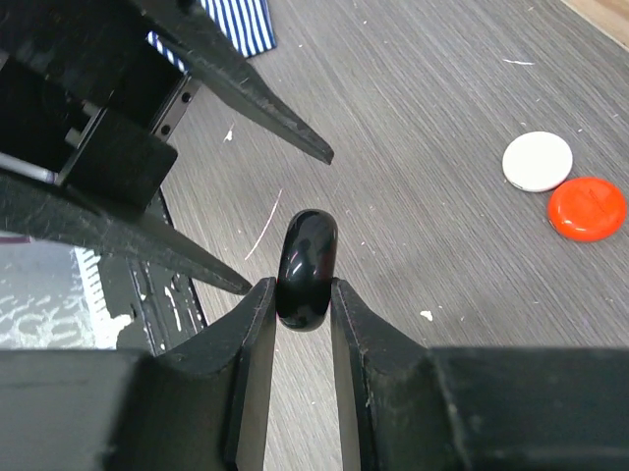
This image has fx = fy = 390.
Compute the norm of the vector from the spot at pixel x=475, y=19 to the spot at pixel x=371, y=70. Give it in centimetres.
10.6 centimetres
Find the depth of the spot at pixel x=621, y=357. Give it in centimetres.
3.3 centimetres
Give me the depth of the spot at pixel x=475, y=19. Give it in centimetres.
36.4 centimetres
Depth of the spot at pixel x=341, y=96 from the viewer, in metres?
0.392 metres
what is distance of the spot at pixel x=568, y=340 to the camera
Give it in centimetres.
28.2 centimetres
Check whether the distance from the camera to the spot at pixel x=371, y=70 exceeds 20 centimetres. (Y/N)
Y
